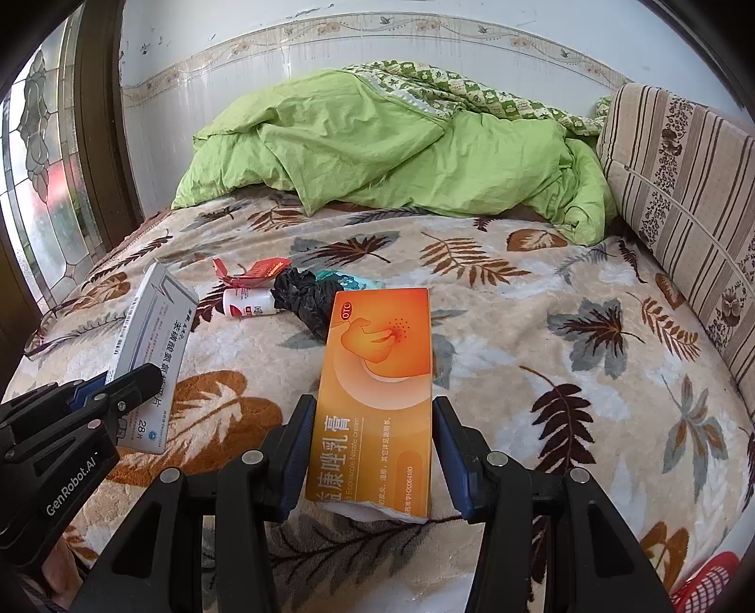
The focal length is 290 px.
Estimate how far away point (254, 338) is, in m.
0.266
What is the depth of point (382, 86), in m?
0.493
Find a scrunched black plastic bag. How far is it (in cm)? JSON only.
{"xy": [297, 292], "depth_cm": 24.6}
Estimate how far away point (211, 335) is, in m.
0.267
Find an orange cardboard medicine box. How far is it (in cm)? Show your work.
Position in the image: (373, 420)
Edge pixels: (318, 400), (431, 406)
Apparent size = √((431 - 318)² + (406 - 400)²) = 113 px
Real size ≈ 4.4 cm
Distance from the camera = focal length · real size / apparent size = 290 · 4.4 / 113 = 11.3 cm
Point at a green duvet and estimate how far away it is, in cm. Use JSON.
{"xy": [381, 135], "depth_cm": 48.7}
